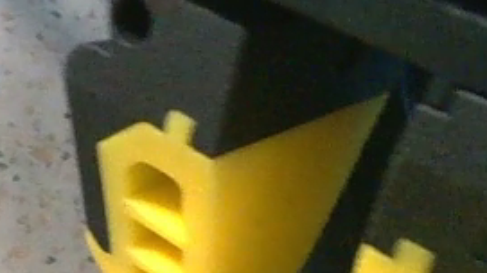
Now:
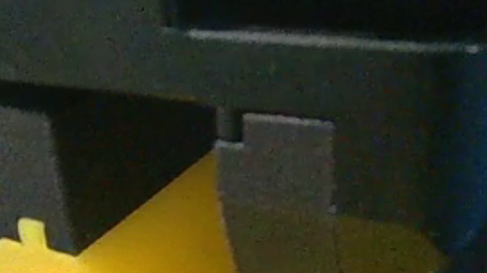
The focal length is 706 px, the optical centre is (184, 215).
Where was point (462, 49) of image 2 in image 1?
moved
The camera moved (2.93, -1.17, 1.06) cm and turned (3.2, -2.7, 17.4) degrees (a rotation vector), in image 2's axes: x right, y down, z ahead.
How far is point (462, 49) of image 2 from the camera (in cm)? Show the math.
Match in image 1: it moved, so can't triangulate
Depth ≈ 4.3 cm
